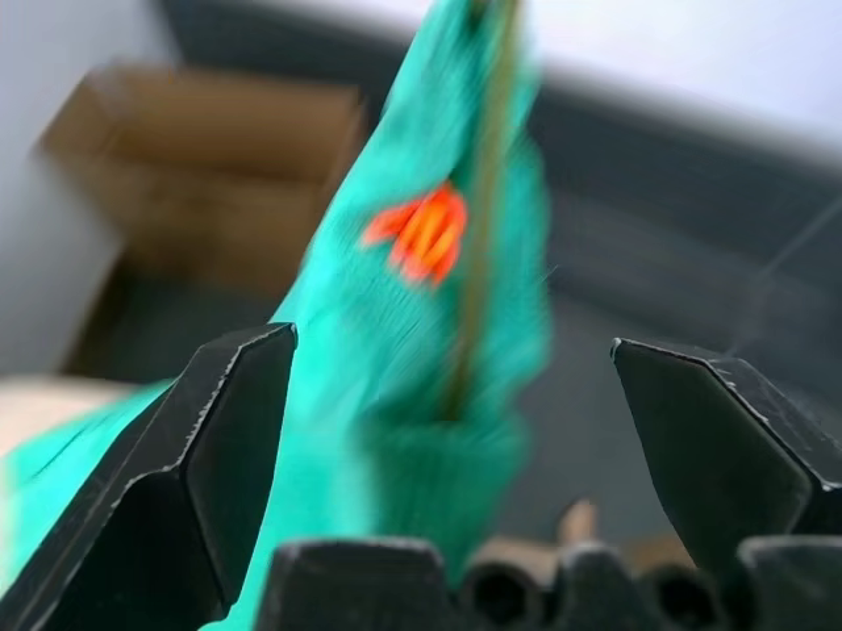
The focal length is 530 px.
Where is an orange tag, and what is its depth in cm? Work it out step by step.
Pixel: (421, 230)
Edge pixels: (394, 265), (458, 193)
Apparent span = √((458 - 394)² + (265 - 193)²) = 96 px
Actual span ≈ 2.4 cm
Depth = focal length · actual span / apparent span = 530 · 2.4 / 96 = 13.2 cm
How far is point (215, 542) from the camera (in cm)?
6.5
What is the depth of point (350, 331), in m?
0.123
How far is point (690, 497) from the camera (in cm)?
7.9
